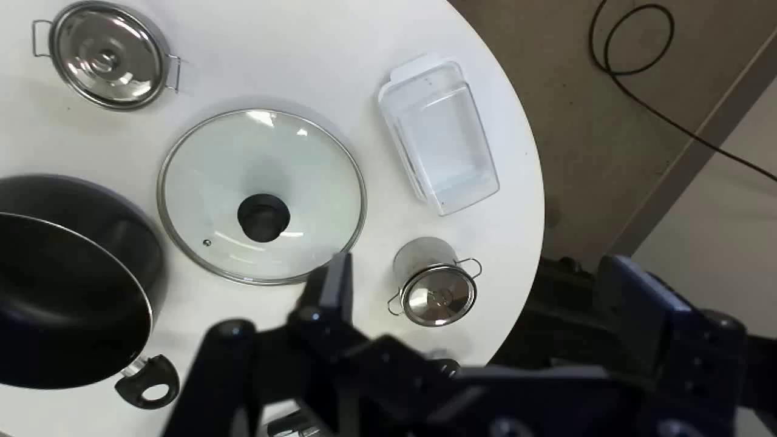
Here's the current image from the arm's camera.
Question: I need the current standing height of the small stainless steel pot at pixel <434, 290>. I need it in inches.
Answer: ~3.2 inches.

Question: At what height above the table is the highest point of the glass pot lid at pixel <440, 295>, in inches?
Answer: ~3.2 inches.

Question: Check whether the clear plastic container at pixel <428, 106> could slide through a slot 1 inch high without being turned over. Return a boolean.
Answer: False

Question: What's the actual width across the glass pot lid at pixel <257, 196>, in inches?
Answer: ~9.5 inches.

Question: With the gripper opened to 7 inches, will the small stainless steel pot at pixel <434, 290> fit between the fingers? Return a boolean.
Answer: True

